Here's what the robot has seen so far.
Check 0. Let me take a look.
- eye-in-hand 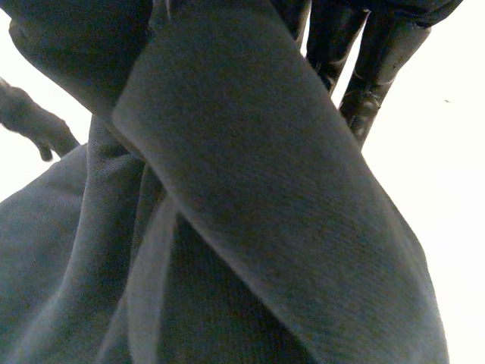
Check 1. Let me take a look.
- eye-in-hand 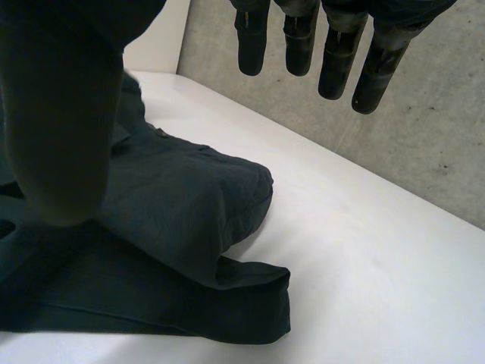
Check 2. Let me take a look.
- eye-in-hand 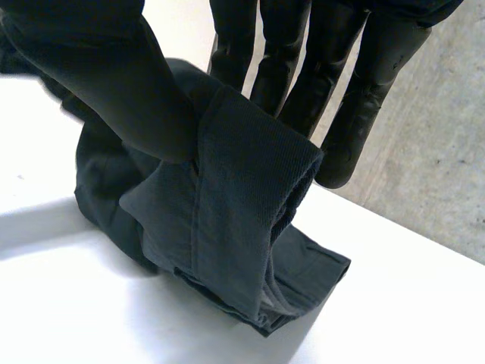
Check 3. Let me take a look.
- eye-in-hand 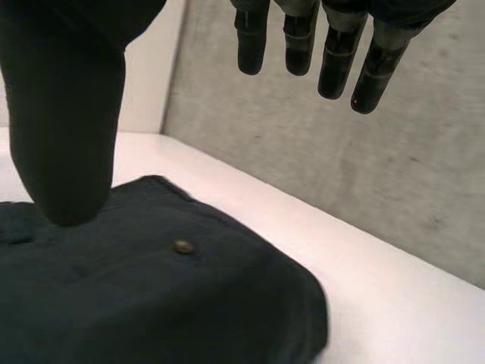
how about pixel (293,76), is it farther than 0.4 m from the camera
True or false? true
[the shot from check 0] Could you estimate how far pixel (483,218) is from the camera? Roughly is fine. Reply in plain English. Its depth is about 0.47 m.
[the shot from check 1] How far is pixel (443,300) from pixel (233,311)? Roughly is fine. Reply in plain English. Around 0.28 m.
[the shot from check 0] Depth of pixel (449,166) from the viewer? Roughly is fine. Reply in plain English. Pixel (449,166) sits about 0.50 m away.
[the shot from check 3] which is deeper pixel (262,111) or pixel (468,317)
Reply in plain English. That would be pixel (262,111).
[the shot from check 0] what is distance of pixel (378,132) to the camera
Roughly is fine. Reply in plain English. Roughly 0.57 m from the viewpoint.
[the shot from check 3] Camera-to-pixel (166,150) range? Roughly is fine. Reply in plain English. 0.81 m or so.
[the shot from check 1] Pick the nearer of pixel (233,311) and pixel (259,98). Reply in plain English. Pixel (233,311) is nearer the lens.
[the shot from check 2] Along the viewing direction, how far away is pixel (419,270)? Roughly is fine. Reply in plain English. Close to 0.47 m.
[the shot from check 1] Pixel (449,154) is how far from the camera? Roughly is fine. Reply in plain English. Roughly 0.58 m from the viewpoint.
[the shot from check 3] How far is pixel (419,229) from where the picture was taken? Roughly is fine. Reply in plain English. Somewhere near 0.56 m.
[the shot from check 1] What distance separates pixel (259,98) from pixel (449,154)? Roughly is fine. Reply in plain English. It comes to 0.46 m.
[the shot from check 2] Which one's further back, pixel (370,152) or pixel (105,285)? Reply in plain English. Pixel (370,152) is further.
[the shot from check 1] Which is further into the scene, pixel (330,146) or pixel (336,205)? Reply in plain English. Pixel (330,146) is farther.
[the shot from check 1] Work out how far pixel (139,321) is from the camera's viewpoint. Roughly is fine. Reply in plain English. 0.22 m, roughly.
